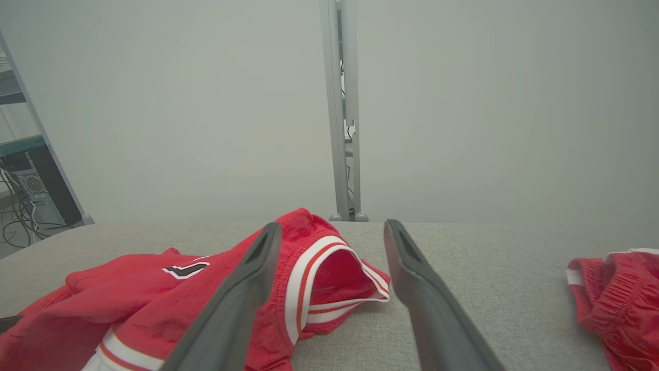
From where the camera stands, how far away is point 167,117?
2.172 ft

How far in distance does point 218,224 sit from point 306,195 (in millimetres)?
296

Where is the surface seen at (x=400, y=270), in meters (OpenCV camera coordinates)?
(0.023, 0.028, 0.081)

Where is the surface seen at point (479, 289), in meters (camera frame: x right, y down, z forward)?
(0.147, 0.104, 0.241)

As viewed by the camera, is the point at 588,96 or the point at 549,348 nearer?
the point at 549,348

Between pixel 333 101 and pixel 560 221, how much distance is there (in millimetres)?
623

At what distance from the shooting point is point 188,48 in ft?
1.953

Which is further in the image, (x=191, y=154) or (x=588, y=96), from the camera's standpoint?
(x=191, y=154)

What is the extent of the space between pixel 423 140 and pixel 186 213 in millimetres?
712

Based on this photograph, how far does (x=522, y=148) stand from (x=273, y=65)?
0.605 metres

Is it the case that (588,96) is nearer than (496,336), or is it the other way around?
(496,336)

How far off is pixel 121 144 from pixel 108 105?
105mm

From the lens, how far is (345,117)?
62.3cm

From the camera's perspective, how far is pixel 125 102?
0.654m

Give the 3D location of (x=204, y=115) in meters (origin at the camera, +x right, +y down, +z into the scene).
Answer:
(-0.321, -0.176, 0.653)

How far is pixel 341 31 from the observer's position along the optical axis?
558 mm

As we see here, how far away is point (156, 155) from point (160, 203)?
155 millimetres

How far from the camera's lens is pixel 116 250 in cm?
39.5

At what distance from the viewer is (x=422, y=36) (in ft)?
1.725

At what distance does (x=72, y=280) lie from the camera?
0.872 feet

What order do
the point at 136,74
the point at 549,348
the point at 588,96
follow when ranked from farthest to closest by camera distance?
the point at 136,74 > the point at 588,96 > the point at 549,348

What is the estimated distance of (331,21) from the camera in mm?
550

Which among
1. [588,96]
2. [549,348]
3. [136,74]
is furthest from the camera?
[136,74]
